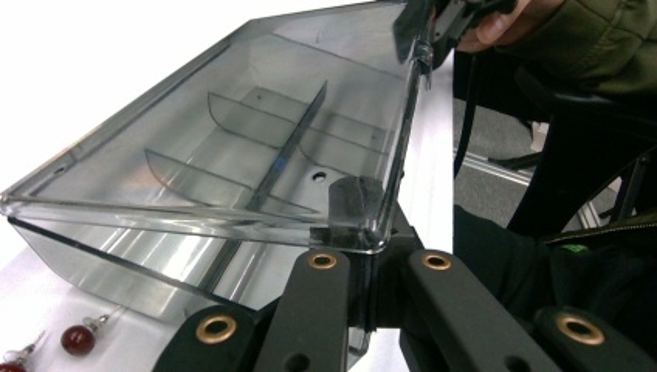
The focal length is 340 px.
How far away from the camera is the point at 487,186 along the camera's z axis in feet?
3.951

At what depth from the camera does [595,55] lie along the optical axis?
0.274 metres

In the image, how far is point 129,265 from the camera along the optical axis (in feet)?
0.347

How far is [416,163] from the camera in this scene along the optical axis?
0.241 m

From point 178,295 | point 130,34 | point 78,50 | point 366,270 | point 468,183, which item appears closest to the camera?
point 366,270

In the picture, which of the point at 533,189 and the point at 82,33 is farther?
the point at 533,189

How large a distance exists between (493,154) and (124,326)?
141.4cm

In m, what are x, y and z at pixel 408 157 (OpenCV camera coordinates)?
(0.058, -0.021, 0.244)

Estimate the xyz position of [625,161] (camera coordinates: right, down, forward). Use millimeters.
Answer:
(312, -26, 351)

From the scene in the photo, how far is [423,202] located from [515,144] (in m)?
1.402

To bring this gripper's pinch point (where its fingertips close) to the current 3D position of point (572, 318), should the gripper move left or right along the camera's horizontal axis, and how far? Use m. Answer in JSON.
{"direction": "right", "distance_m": 0.029}

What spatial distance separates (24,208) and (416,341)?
12.8 cm

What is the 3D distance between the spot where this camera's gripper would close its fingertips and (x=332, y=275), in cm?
5.2

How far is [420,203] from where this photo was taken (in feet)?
0.703

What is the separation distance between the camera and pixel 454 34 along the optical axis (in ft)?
0.668

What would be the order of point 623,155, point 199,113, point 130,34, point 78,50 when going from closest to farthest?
point 199,113 → point 78,50 → point 130,34 → point 623,155

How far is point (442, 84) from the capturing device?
1.092 ft

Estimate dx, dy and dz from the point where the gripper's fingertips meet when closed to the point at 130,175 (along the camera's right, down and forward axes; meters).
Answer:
(-0.102, -0.012, 0.043)

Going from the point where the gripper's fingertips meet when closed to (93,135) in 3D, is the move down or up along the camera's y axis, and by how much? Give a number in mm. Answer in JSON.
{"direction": "up", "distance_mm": 28}

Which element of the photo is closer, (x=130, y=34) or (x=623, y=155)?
(x=130, y=34)

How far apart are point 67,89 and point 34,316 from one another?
0.161 m

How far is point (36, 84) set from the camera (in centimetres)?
22.2

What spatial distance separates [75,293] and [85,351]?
28mm

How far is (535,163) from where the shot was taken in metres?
1.252

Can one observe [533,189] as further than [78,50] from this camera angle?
Yes

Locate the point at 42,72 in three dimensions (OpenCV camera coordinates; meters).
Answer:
(-0.198, -0.079, 0.231)

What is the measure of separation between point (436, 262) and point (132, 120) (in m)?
0.144
